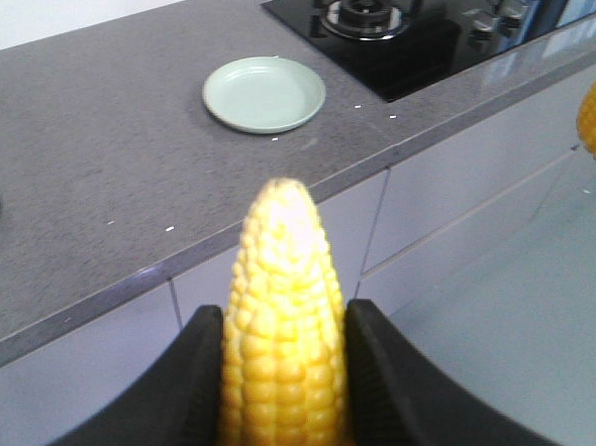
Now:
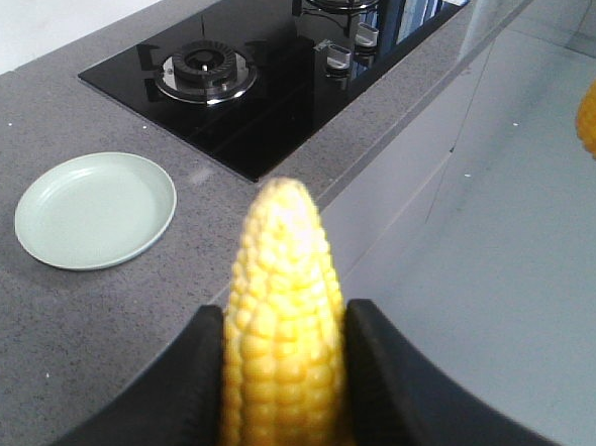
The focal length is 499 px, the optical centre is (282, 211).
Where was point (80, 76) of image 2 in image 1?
[262, 5]
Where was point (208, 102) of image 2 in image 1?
[361, 39]
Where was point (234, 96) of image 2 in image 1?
[384, 38]
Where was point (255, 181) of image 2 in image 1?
[388, 101]
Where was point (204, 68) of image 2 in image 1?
[365, 11]
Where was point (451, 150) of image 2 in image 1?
[572, 148]
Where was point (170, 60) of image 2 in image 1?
[337, 3]
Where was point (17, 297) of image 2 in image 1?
[197, 139]
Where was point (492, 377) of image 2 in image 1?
[567, 379]
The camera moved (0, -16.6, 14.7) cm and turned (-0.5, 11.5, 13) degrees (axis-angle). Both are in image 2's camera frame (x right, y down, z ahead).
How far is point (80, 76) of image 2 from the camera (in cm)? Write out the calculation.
In image 1: (262, 5)
Lens distortion: small
Without the rotation = (262, 5) rotated by (0.5, -11.5, -13) degrees = (111, 14)
Disparity in y = 14 - 76 = -62 px
Pixels from centre = 14 - 211 = -197 px
Depth = (focal length * move down - pixels from centre * move ahead) / disparity = (499 * (-16.6) - (-197) * 14.7) / (-62) = (-8283.4 - (-2895.9)) / (-62) = -5387.5 / (-62) = 86.9 cm
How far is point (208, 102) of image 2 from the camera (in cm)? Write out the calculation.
In image 1: (361, 39)
Lens distortion: small
Without the rotation = (361, 39) rotated by (0.5, -11.5, -13) degrees = (220, 33)
Disparity in y = 33 - 102 = -69 px
Pixels from centre = 33 - 211 = -178 px
Depth = (focal length * move down - pixels from centre * move ahead) / disparity = (499 * (-16.6) - (-178) * 14.7) / (-69) = (-8283.4 - (-2616.6)) / (-69) = -5666.8 / (-69) = 82.1 cm
